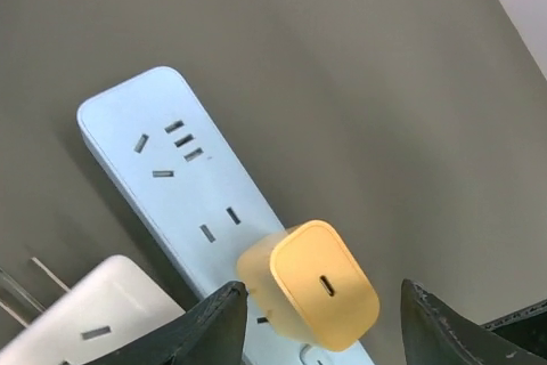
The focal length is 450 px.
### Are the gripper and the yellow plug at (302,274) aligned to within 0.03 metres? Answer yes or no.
yes

